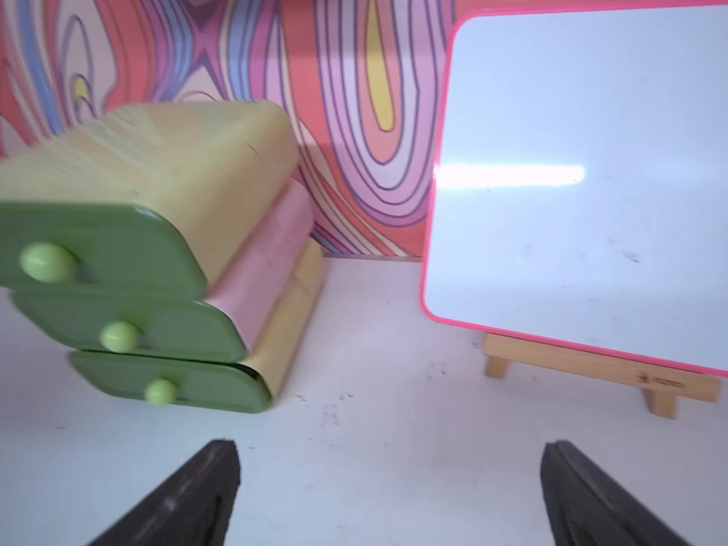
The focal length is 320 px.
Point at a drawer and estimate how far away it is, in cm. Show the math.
Pixel: (201, 384)
Edge pixels: (75, 368), (268, 392)
Apparent span = √((268 - 75)² + (392 - 368)²) = 194 px
True span ≈ 19.7 cm
Distance = focal length × true span / apparent span = 320 × 19.7 / 194 = 32.5 cm
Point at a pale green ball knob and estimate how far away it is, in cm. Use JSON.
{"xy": [119, 335], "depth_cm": 26.2}
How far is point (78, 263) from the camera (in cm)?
22.1
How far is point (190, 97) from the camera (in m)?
0.443
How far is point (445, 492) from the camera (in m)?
0.272
